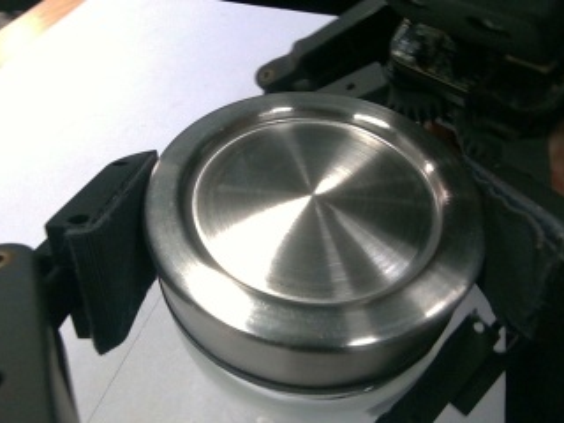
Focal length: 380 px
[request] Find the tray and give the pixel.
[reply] I can't tell, because I don't see any tray.
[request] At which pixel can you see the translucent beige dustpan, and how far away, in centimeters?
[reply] I'd need a view that shows the translucent beige dustpan, and this one doesn't.
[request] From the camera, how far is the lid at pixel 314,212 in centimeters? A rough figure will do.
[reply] 8 cm.
